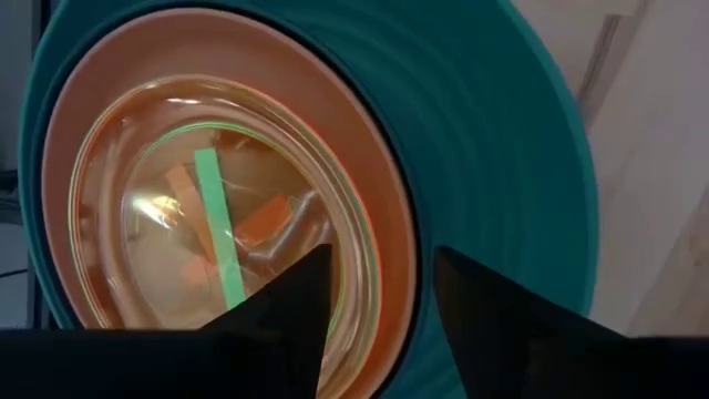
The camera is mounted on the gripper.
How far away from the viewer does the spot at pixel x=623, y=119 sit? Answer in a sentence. The spot at pixel x=623, y=119 has a depth from the camera of 13.4 centimetres.
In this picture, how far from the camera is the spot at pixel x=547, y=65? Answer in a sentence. The range from the camera to the spot at pixel x=547, y=65 is 12.2 centimetres.
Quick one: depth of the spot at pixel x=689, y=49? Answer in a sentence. The image puts the spot at pixel x=689, y=49 at a depth of 12.5 centimetres.
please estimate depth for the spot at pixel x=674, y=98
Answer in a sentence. From where the picture was taken, the spot at pixel x=674, y=98 is about 12.9 centimetres away.
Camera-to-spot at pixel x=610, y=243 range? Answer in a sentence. The spot at pixel x=610, y=243 lies at roughly 14.3 centimetres from the camera.
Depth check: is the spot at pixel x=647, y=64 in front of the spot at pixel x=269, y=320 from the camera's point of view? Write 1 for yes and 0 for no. 0
